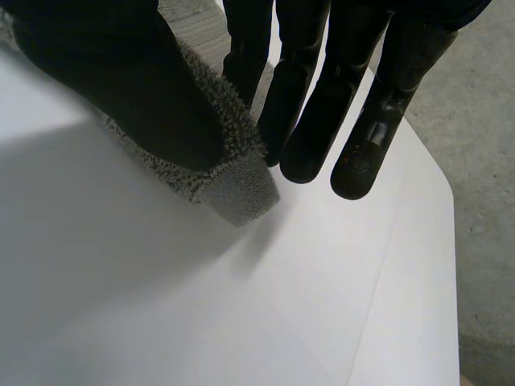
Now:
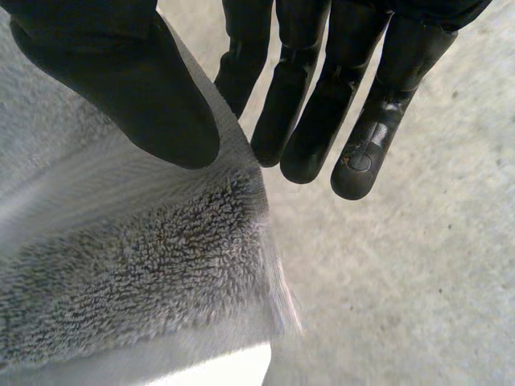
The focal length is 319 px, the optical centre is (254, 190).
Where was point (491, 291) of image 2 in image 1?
out of view
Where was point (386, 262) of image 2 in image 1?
out of view
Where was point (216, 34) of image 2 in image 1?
out of view
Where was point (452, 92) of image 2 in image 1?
out of view
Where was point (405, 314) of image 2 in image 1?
out of view
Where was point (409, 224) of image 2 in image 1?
out of view
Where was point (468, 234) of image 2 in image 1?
out of view
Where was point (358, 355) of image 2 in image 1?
out of view
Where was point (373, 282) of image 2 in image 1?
out of view
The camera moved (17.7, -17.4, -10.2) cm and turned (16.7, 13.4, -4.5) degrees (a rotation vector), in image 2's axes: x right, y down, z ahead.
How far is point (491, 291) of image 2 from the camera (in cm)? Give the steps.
In image 1: out of view, so can't triangulate
Estimated depth ≈ 60.6 cm
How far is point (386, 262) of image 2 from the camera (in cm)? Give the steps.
In image 1: out of view, so can't triangulate
Estimated depth ≈ 65.6 cm
